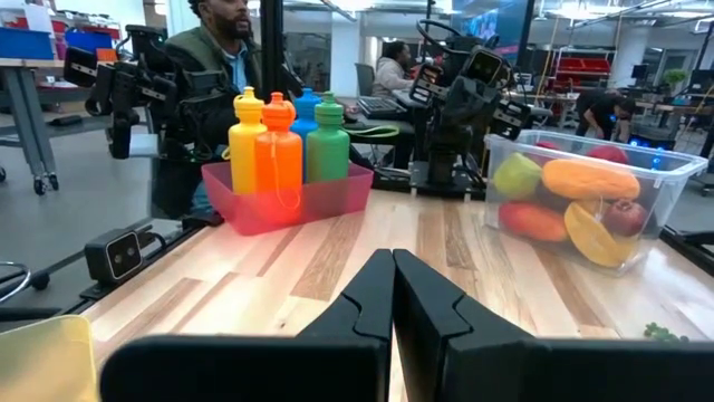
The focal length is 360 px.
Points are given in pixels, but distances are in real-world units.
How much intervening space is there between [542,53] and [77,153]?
5618 mm

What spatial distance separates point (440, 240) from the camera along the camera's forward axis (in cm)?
55.7

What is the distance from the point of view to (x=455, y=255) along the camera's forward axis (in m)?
0.512

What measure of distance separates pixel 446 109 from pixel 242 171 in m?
0.333

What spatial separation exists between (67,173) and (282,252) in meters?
3.767

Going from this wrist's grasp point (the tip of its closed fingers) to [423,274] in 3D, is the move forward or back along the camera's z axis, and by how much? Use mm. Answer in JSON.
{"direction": "back", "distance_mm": 23}

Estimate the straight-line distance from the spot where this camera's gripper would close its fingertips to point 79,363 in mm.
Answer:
280

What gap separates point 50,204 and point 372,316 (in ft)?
11.042

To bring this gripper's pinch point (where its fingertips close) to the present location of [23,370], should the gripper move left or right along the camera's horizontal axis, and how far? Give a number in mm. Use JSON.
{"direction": "left", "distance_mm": 236}

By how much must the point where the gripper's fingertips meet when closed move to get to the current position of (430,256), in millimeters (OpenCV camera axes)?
(91, 57, 399)

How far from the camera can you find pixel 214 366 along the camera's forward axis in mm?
34

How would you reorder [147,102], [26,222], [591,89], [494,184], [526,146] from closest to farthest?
[526,146] < [494,184] < [147,102] < [26,222] < [591,89]

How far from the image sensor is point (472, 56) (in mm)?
548

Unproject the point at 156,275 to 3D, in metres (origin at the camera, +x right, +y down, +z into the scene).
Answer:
(-0.234, 0.085, 0.418)

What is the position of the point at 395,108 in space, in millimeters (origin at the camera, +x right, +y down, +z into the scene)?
(136, -334, 1295)

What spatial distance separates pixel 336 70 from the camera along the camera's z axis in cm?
474.9

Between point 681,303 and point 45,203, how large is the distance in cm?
344.3

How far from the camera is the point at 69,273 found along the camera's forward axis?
1.820 metres

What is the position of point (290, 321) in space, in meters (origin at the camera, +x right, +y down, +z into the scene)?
(-0.067, 0.118, 0.360)

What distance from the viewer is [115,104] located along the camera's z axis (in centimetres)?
65.8

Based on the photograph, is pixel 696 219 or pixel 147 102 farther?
pixel 696 219

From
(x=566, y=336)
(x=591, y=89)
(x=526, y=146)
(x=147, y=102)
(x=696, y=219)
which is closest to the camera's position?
(x=566, y=336)

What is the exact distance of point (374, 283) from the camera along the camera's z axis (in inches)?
3.17

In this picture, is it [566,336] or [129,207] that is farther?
[129,207]

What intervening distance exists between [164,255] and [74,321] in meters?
0.222

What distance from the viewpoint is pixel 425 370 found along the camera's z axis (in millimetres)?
71

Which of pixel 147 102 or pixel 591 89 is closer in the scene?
pixel 147 102
